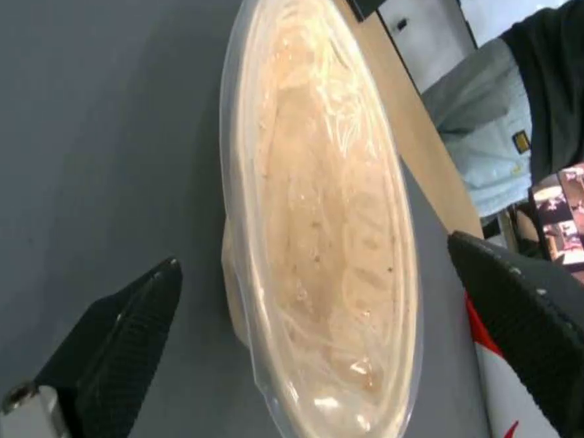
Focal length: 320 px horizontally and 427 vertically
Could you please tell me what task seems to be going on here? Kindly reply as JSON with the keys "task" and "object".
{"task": "reaching to grasp or release an item", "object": "beige container covered with clear plastic film"}
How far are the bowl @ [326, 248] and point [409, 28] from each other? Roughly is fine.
Just about 308 cm.
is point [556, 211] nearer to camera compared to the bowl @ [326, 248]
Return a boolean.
false
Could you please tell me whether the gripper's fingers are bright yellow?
No, they aren't.
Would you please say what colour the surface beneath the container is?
Dark grey
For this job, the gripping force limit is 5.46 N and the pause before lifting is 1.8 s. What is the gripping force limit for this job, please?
5.46 N
